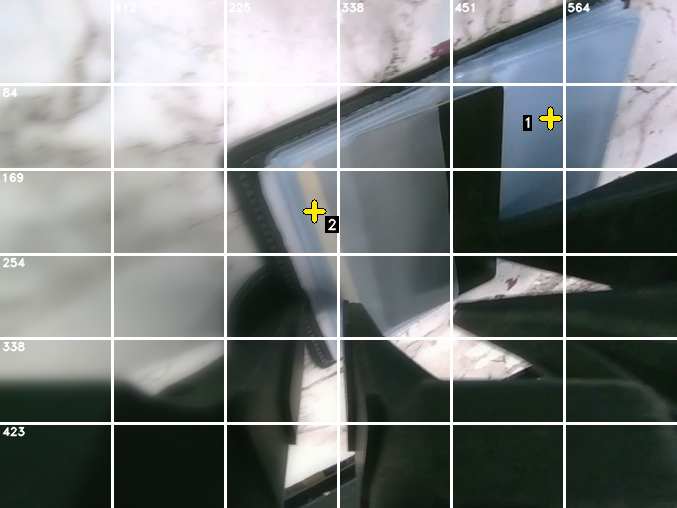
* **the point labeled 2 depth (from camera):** 13.0 cm
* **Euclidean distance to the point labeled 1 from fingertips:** 11.0 cm
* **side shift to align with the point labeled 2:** 0.2 cm to the left
